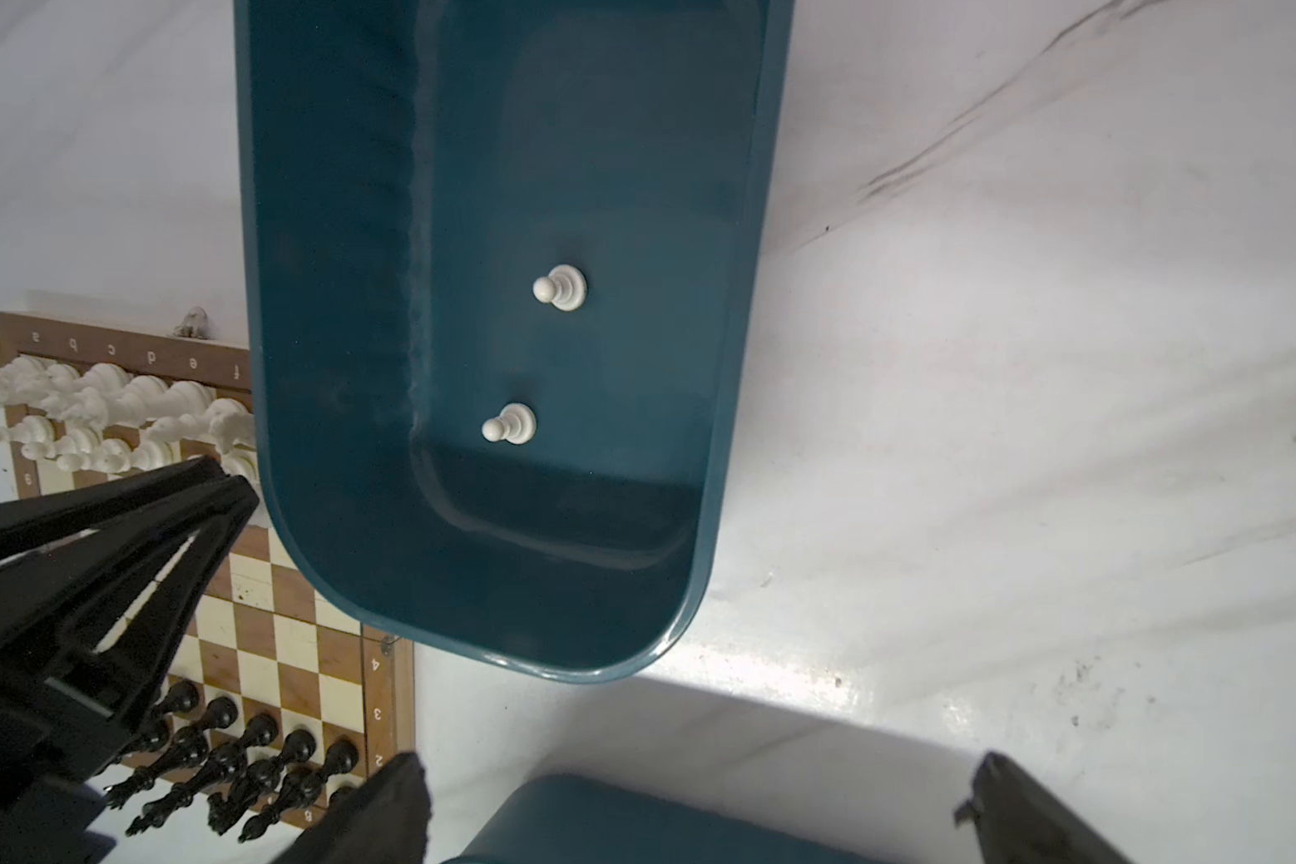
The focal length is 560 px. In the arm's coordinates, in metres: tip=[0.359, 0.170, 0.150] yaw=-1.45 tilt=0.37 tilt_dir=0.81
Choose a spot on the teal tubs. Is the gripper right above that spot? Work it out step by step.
Teal tubs: pixel (331, 514)
Going straight down, the gripper lands at: (770, 536)
Offset right in the picture ≈ -0.155 m
Offset up in the picture ≈ 0.014 m
Picture right, in the arm's axes = (cos(yaw), sin(yaw)) = (cos(-1.45), sin(-1.45)) = (0.121, -0.993)
Picture up, in the arm's axes = (-sin(yaw), cos(yaw)) = (0.993, 0.121)
Move = offset right · picture right + offset up · picture up = -0.155 · (0.121, -0.993) + 0.014 · (0.993, 0.121) = (-0.005, 0.156) m
Target = tip + move = (0.359, 0.170) + (-0.005, 0.156) = (0.354, 0.326) m
Length of the move = √((-0.005)² + 0.156²) = 0.156 m
Lined up (within 0.02 m)? 0.156 ≥ 0.02, so no
